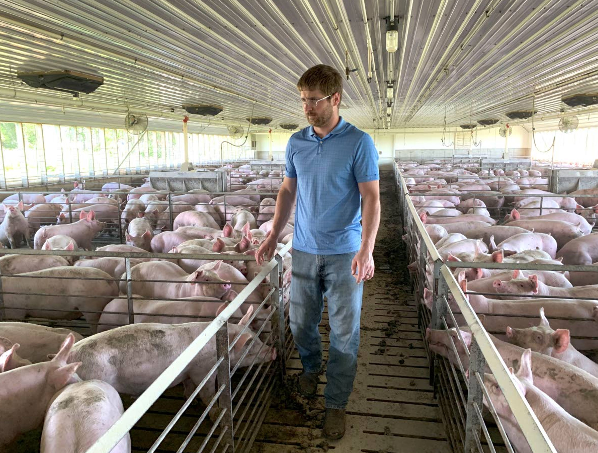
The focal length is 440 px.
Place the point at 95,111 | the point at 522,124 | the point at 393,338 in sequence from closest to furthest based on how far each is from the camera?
the point at 393,338 < the point at 95,111 < the point at 522,124

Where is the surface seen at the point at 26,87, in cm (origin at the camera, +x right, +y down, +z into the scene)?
(-582, -298, 935)

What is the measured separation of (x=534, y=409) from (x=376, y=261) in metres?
4.99

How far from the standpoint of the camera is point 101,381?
2.33 metres

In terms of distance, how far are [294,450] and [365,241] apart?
4.42 ft

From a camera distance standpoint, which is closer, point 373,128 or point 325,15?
point 325,15

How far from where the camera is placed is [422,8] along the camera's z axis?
15.5 feet

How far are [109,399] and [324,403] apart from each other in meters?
1.44

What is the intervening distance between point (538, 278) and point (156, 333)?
3218 mm

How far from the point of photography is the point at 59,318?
411 cm

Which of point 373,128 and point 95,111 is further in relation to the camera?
point 373,128

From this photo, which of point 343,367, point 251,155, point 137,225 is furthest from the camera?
point 251,155

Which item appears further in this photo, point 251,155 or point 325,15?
point 251,155

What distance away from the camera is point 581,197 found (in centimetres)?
752

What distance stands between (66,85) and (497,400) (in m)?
6.35

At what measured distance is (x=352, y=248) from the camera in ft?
8.75

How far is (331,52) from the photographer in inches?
252

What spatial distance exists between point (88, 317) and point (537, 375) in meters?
3.55

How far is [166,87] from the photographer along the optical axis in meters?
9.21

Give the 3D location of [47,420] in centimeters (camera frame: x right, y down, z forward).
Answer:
(-117, 90, 204)

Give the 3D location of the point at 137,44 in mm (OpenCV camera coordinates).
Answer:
(-2058, -2325, 5571)

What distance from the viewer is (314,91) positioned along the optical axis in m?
2.47

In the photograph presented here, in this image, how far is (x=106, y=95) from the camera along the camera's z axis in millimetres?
10425
